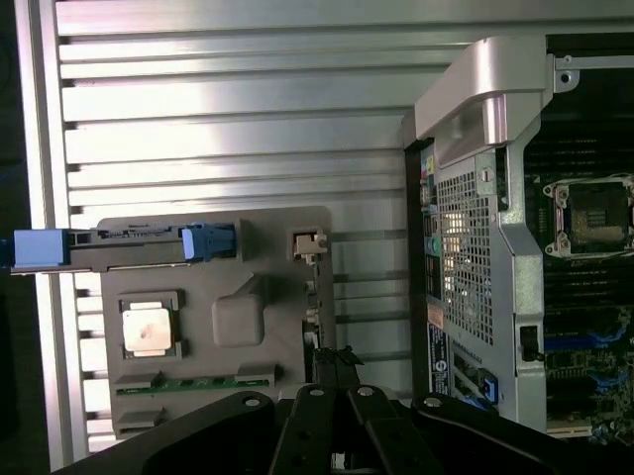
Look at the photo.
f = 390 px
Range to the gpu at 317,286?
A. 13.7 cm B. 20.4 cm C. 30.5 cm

C.

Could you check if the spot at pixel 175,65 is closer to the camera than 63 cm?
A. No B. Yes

B.

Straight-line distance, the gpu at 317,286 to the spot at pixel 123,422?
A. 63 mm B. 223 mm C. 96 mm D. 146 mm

B.

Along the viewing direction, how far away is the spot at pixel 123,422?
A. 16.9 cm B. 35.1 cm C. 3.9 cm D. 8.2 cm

B.

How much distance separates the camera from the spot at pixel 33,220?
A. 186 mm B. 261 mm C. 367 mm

C.

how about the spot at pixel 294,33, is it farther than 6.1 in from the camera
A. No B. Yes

B.

